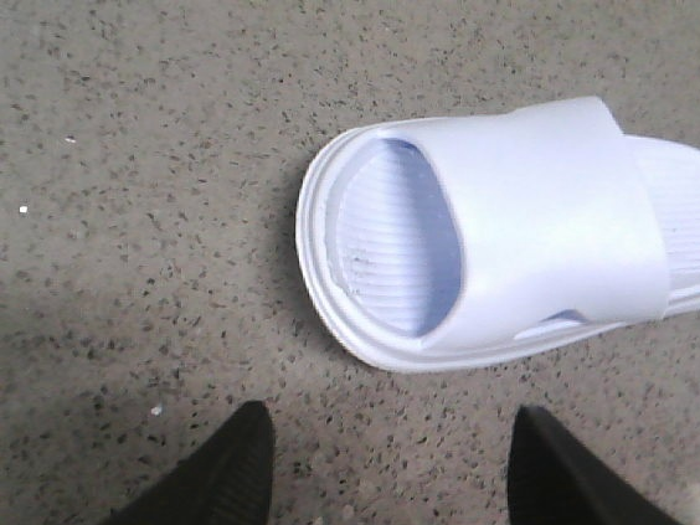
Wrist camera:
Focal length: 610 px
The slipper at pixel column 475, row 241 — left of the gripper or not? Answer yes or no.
no
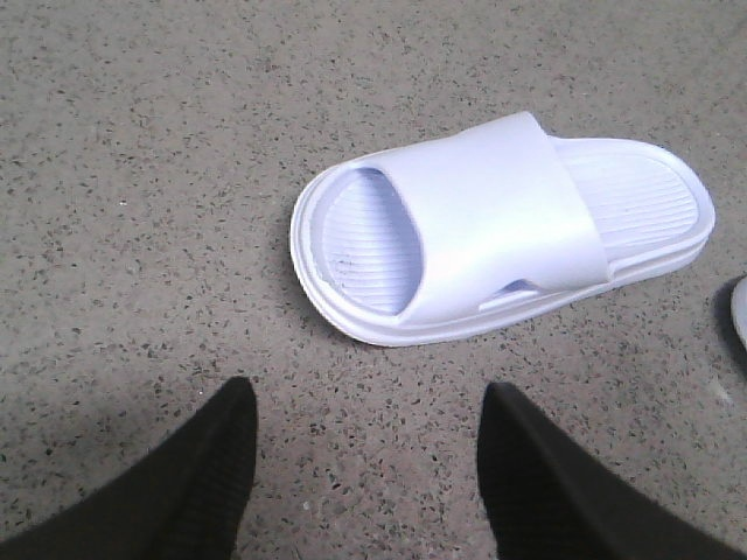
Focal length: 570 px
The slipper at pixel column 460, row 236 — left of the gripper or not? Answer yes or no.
no
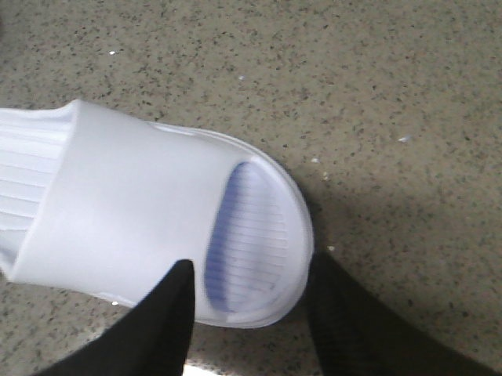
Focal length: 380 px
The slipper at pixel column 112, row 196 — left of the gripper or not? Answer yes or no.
yes
